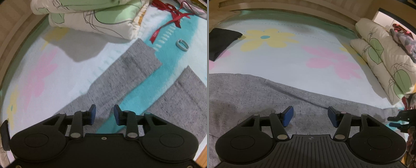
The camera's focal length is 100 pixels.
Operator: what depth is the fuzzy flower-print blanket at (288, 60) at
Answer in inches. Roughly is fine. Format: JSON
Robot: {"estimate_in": 13}
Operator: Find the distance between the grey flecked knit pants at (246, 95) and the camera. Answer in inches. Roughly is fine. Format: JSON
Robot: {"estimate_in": 8}
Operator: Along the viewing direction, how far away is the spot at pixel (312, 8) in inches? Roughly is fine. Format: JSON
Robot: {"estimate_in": 30}
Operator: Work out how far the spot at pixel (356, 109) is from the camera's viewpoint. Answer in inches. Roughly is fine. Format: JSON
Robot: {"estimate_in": 11}
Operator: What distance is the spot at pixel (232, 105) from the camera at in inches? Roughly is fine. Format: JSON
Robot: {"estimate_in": 6}
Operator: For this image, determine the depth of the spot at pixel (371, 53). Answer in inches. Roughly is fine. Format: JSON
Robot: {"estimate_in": 19}
